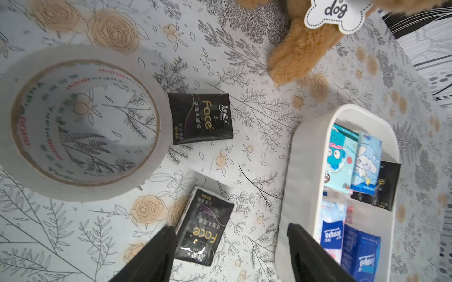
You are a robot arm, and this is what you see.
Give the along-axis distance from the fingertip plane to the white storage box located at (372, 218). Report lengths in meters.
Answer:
0.104 meters
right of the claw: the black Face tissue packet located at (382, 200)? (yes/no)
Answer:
yes
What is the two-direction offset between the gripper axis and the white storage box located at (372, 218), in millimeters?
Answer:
right: 220 millimeters, down: 119 millimeters
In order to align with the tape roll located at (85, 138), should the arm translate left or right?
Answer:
left
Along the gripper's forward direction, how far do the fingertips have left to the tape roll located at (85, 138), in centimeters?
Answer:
6.5 centimeters
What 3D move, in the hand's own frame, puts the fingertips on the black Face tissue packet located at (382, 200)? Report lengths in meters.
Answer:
right: 0.214 meters, down: 0.080 meters, forward: 0.101 meters
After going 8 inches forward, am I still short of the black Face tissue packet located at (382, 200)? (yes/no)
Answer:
no
